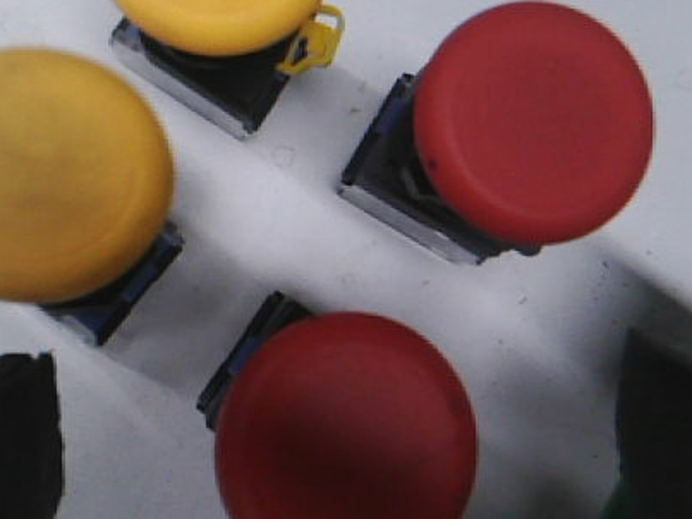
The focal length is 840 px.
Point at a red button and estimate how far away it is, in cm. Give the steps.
Position in the image: (346, 451)
Endpoints: (217, 450), (476, 450)
Apparent span = 476 - 217 = 259 px
Actual span ≈ 3.8 cm
Depth = focal length * actual span / apparent span = 840 * 3.8 / 259 = 12.3 cm
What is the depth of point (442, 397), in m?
0.125
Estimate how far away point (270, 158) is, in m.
0.201
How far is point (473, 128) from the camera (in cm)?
13.0
